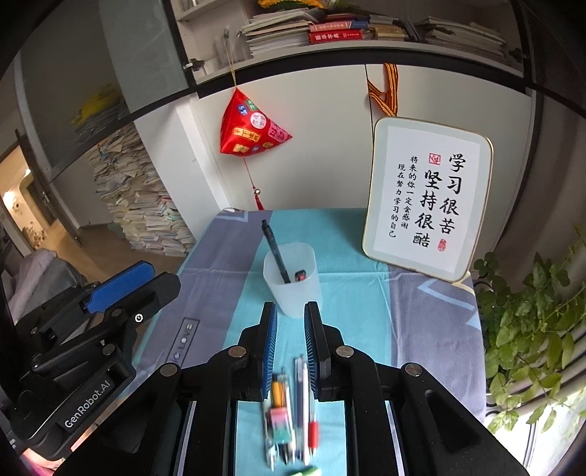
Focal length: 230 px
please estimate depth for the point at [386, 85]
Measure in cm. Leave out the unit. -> 41.1
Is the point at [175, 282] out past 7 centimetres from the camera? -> Yes.
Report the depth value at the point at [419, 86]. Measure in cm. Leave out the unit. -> 38.4
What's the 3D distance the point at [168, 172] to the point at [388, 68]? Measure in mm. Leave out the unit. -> 792
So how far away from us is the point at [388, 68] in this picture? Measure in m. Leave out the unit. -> 0.373
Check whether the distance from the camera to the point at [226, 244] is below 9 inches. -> No.
